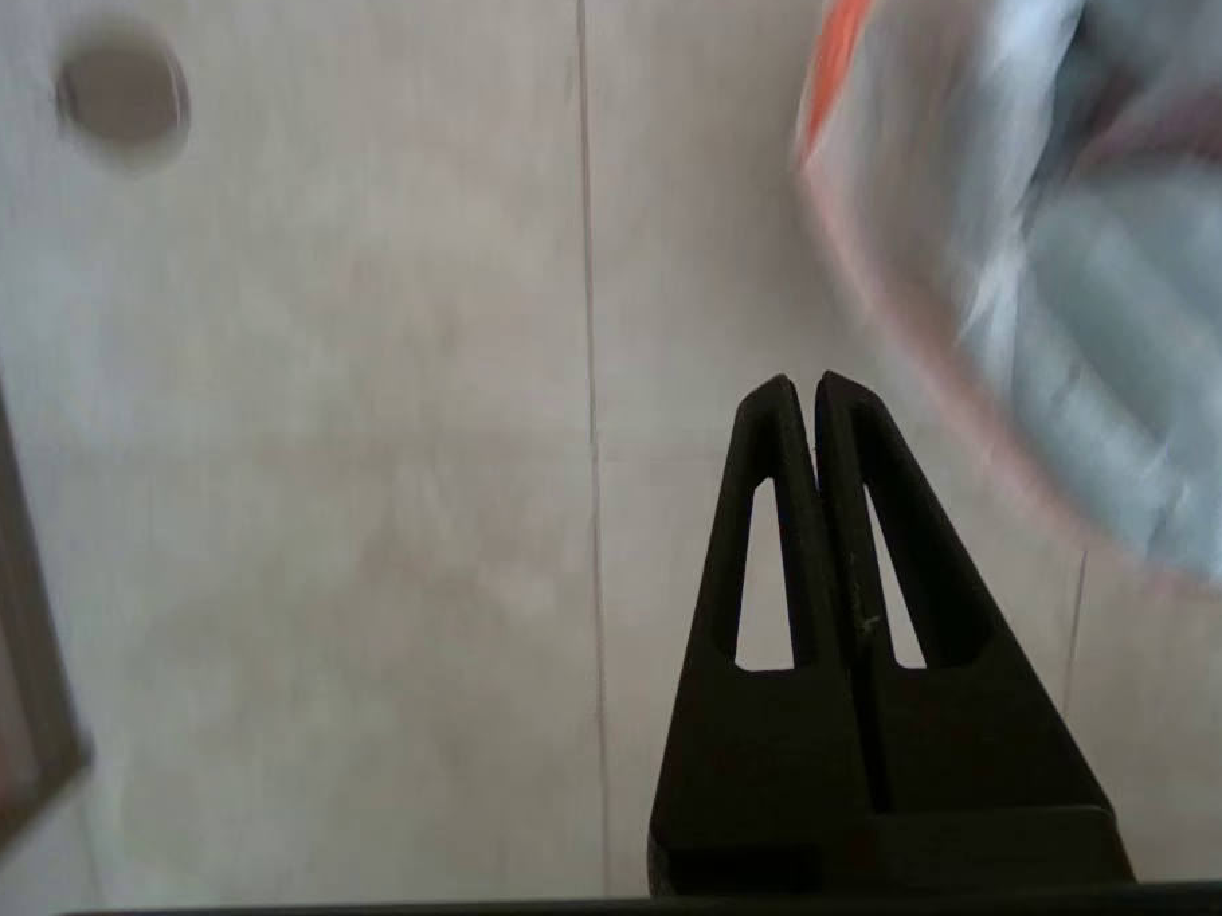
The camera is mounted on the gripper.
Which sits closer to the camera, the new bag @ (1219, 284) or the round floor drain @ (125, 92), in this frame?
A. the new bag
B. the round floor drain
A
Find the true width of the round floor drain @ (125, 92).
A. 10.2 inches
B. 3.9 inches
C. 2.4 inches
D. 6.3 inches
C
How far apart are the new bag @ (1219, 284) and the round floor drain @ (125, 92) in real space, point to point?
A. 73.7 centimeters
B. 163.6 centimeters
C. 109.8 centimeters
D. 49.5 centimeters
D
